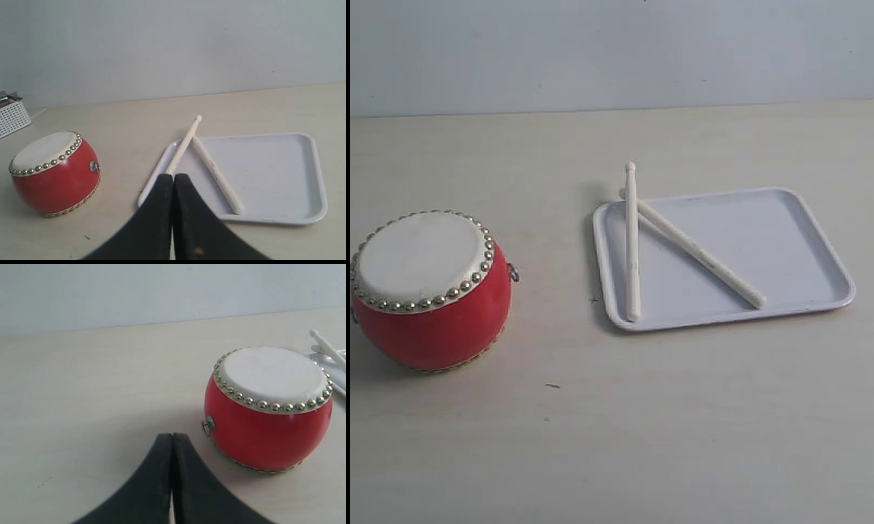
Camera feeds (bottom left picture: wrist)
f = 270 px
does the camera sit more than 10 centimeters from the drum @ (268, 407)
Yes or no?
Yes.
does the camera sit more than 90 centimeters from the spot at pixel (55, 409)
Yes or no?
No.
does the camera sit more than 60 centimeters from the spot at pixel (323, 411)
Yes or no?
No.
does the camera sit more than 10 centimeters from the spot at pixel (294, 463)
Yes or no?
Yes.
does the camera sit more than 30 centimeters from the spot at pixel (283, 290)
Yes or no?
Yes.
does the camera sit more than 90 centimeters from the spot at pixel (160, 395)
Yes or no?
No.
